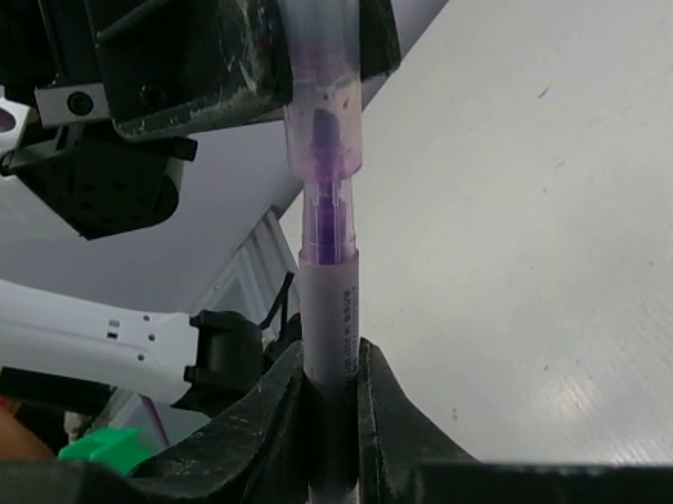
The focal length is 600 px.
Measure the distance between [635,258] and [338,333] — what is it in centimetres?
34.6

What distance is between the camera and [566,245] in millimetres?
443

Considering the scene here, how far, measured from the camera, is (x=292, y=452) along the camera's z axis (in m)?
0.102

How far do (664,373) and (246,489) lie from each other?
358 millimetres

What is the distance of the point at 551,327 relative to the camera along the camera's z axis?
1.399 feet

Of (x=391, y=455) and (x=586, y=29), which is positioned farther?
(x=586, y=29)

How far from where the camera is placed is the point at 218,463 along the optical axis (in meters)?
0.077

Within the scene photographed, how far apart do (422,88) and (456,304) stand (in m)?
0.268

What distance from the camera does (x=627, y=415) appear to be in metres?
0.361

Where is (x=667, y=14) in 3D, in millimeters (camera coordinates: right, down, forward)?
(250, -179, 452)

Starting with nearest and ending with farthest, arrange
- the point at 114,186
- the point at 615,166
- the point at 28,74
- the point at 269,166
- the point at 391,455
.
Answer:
the point at 391,455 → the point at 28,74 → the point at 114,186 → the point at 615,166 → the point at 269,166

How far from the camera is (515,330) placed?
17.67 inches

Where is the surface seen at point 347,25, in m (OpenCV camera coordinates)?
(0.002, -0.032, 0.086)

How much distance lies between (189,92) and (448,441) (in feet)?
0.305

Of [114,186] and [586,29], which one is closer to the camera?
[114,186]

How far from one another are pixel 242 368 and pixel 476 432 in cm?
19.6

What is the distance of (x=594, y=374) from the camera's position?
1.273 ft

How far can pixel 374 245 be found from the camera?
2.026 ft

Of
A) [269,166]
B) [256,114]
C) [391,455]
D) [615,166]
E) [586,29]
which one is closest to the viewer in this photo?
[391,455]

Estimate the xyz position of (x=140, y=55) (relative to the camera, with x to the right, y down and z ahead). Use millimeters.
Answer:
(-45, -45, 143)

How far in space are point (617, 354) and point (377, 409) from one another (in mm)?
335

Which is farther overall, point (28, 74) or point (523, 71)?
point (523, 71)

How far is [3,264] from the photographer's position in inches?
29.28
